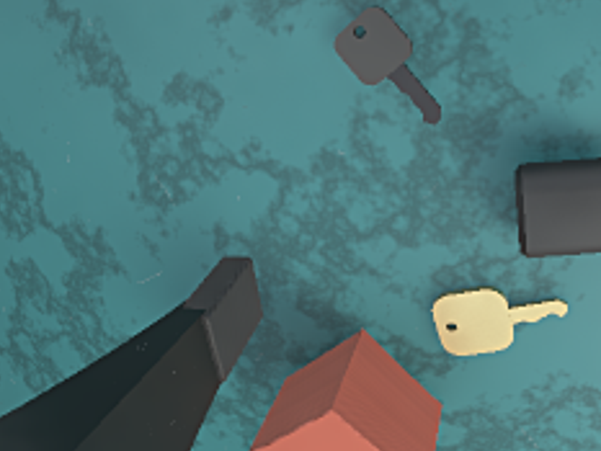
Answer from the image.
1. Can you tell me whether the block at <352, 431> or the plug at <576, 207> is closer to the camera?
The plug
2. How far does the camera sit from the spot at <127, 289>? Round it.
25cm
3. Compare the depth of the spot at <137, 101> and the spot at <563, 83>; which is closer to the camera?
The spot at <563, 83>
